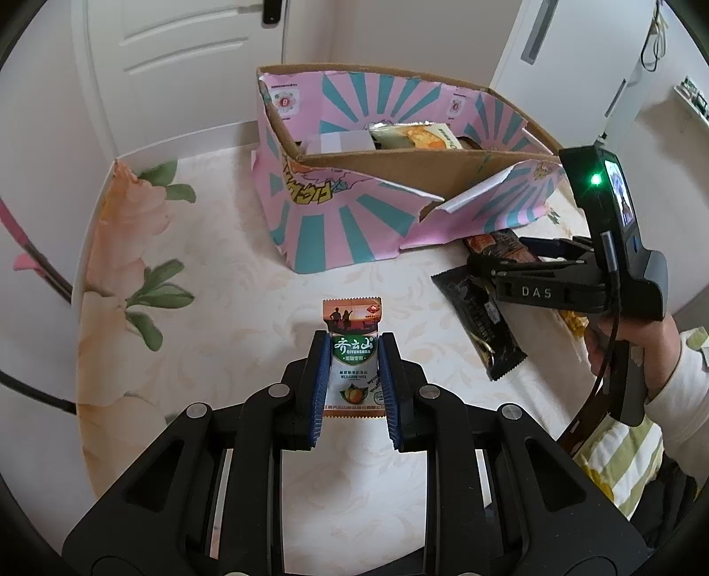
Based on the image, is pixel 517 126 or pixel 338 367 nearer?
pixel 338 367

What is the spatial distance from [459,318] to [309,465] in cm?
15.0

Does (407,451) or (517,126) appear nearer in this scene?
(407,451)

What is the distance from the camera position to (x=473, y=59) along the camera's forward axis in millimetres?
341

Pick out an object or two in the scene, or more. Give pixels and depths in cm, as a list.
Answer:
- floral cloth (177, 310): 16.5 cm
- box (355, 222): 16.8 cm
- black snack bar (479, 324): 18.8 cm

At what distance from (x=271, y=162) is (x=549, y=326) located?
0.272 m

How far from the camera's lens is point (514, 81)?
340 millimetres

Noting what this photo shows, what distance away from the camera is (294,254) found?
18.2 cm

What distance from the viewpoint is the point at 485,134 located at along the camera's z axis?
32.7 cm

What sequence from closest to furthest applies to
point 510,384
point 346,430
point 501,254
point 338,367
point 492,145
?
1. point 338,367
2. point 346,430
3. point 510,384
4. point 501,254
5. point 492,145

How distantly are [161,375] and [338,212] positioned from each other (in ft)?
0.518

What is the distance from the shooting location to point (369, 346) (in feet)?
0.397

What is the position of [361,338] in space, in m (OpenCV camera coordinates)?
(0.003, 0.031, 0.123)

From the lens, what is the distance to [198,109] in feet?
2.594

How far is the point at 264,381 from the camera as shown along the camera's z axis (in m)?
0.152

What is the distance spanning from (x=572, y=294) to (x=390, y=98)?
26.7 cm

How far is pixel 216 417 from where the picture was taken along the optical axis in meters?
0.068

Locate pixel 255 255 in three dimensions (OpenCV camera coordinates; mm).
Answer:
(-78, -11, 202)
